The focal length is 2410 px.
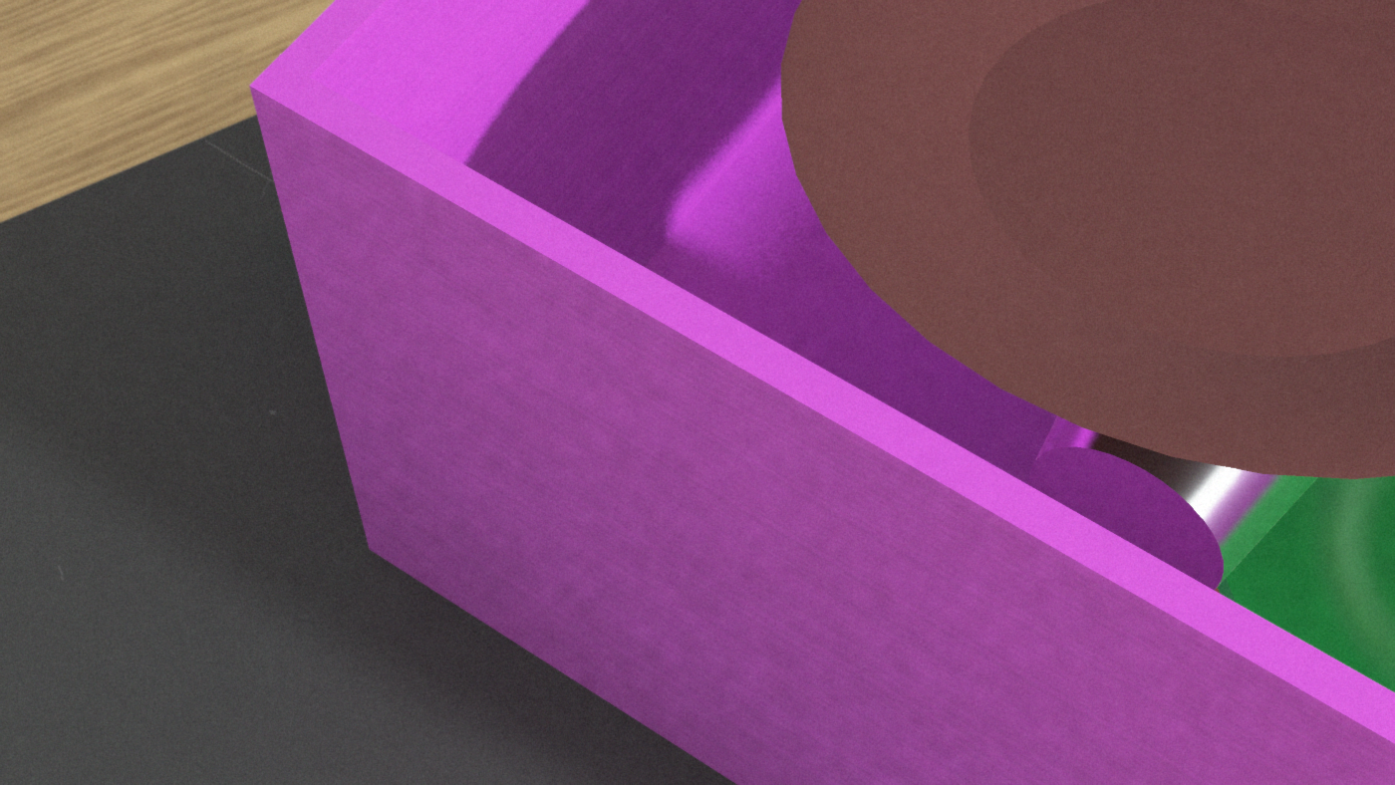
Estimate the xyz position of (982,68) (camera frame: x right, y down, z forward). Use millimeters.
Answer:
(73, -83, 613)

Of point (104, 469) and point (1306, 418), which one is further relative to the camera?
point (104, 469)

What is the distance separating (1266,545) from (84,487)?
0.35 m

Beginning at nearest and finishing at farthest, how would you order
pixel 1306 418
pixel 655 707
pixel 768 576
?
pixel 1306 418
pixel 768 576
pixel 655 707

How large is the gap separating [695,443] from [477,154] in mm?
134

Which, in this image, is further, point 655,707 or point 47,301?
point 47,301

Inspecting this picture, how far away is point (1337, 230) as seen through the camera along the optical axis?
22.95 inches

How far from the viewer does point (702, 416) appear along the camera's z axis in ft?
1.74

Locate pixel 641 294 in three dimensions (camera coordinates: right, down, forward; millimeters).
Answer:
(-12, -21, 512)

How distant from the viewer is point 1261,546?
65.9 centimetres

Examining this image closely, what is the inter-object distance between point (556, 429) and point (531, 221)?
0.246 ft

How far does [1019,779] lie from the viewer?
0.57 meters

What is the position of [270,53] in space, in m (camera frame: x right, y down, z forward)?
(-0.310, -0.246, 1.746)

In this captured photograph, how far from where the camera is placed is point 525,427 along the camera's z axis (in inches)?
23.28

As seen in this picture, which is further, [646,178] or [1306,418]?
[646,178]

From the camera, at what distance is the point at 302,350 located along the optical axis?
768mm

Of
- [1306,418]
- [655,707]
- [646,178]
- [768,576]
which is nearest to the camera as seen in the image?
[1306,418]

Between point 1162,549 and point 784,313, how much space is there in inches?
8.38

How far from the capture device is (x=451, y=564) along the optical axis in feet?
2.28

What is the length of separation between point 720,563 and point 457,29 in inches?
5.76

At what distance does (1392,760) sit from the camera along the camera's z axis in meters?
0.46

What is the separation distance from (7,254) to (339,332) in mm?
219

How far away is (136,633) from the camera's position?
71.5 cm
